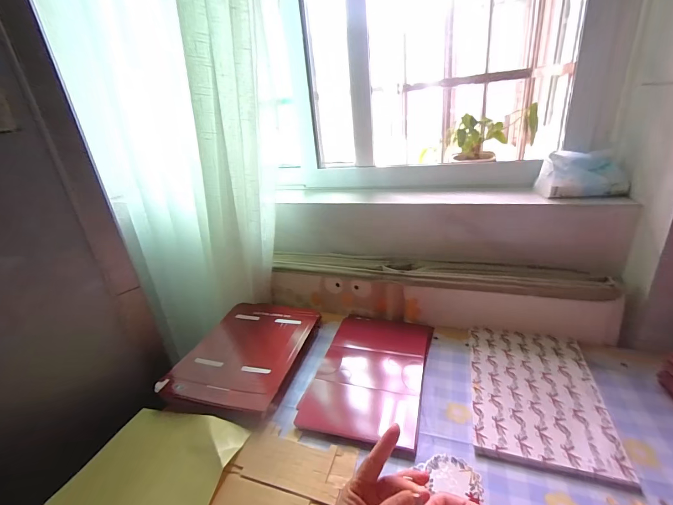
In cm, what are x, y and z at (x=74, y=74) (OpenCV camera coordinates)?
(-51.6, -35.0, 65.6)

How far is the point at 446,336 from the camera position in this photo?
25.33 inches

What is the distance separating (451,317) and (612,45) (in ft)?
1.893

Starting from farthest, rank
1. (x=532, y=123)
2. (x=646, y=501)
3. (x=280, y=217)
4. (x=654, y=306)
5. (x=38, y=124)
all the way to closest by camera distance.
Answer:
(x=532, y=123) > (x=280, y=217) > (x=654, y=306) > (x=38, y=124) > (x=646, y=501)

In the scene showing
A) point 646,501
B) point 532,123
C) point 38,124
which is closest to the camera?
point 646,501

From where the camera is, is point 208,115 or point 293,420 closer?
point 293,420

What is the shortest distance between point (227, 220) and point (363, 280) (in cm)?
32.0

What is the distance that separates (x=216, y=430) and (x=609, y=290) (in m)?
0.657

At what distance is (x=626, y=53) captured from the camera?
1.974ft

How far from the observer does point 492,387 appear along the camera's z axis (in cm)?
51.5

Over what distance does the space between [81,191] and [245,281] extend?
36.0cm

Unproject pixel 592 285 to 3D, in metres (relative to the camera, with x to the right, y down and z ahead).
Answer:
(0.432, 0.055, 0.563)

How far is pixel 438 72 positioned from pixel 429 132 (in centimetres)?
16.5

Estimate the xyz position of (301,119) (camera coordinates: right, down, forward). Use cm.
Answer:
(-8.4, -32.1, 80.2)

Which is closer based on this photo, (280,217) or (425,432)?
(425,432)

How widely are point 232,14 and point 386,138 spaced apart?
0.586 metres

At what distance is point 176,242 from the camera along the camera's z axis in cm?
83.8

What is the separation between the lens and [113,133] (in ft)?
2.423

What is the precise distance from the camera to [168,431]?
1.641ft

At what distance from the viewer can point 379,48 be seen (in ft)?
3.099

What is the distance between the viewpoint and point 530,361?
559 mm

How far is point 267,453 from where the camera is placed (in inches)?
17.88

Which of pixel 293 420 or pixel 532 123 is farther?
pixel 532 123
